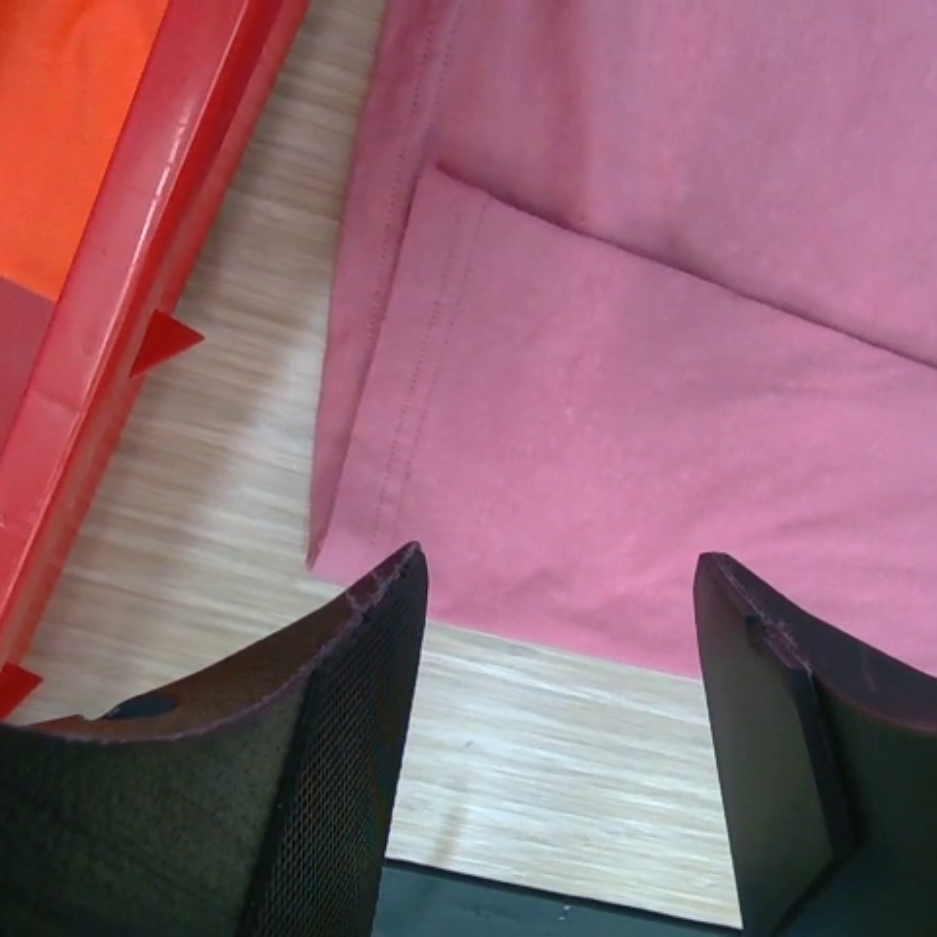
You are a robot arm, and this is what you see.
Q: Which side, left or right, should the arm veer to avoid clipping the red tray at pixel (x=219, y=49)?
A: right
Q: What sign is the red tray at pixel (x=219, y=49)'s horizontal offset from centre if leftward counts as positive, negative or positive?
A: positive
